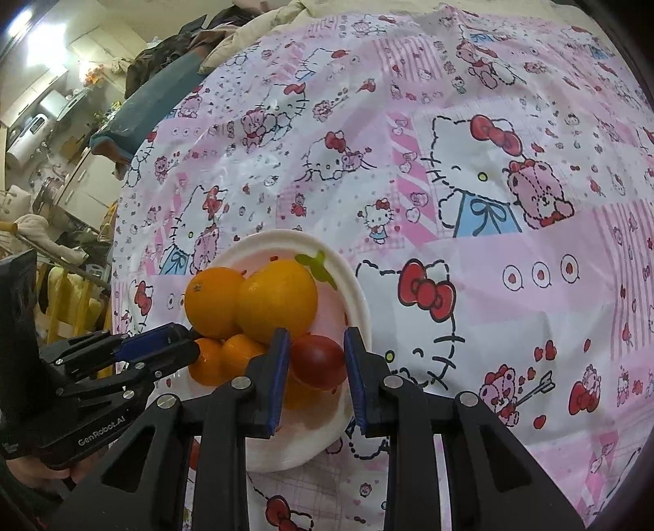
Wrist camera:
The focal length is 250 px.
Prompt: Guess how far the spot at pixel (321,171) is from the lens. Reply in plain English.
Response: The z-distance from the camera to the spot at pixel (321,171) is 225 millimetres.

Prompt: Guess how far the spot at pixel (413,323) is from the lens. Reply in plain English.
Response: The z-distance from the camera to the spot at pixel (413,323) is 143 millimetres.

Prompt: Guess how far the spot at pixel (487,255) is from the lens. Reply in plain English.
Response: The z-distance from the camera to the spot at pixel (487,255) is 134 millimetres.

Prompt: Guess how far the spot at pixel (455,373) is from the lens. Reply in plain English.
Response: The z-distance from the camera to the spot at pixel (455,373) is 119 millimetres.

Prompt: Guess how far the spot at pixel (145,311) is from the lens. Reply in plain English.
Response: The z-distance from the camera to the spot at pixel (145,311) is 264 millimetres.

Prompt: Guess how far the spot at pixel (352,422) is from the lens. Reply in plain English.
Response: The z-distance from the camera to the spot at pixel (352,422) is 139 millimetres.

